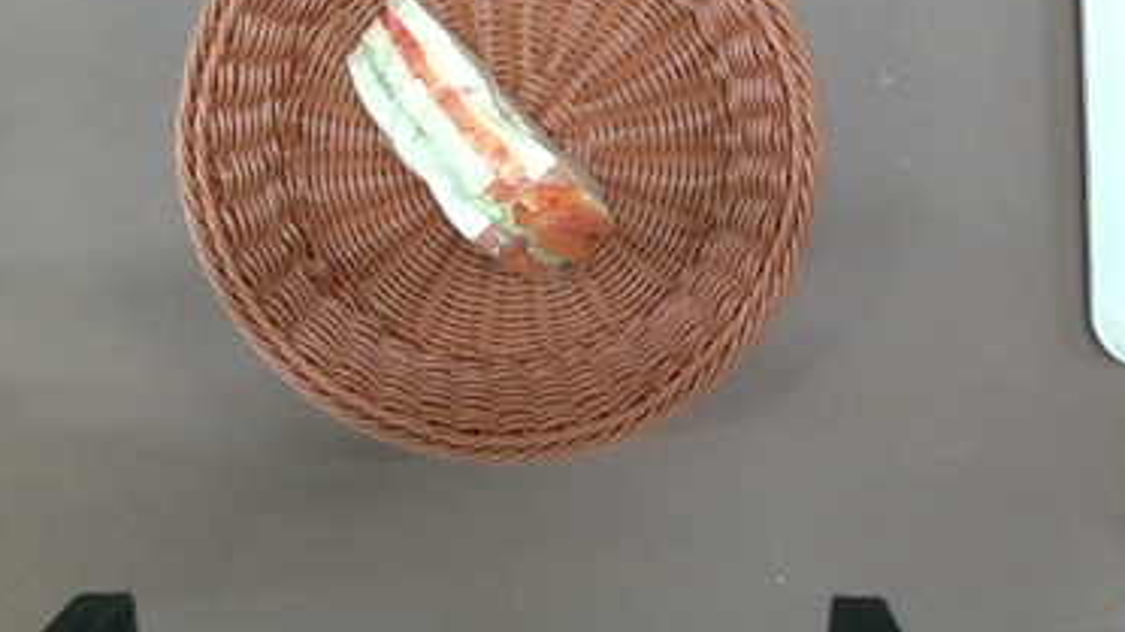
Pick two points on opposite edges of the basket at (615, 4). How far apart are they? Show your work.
Actual span ≈ 29.0 cm
Edges: (179, 143), (818, 143)
Apparent span = 818 - 179 = 639 px
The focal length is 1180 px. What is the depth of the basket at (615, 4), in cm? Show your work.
Depth = focal length × actual span / apparent span = 1180 × 29.0 / 639 = 53.6 cm
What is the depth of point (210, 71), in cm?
52.4
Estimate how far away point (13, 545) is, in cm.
62.4
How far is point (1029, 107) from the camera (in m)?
0.59
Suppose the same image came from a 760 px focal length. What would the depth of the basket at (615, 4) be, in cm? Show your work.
Depth = focal length × actual span / apparent span = 760 × 29.0 / 639 = 34.5 cm
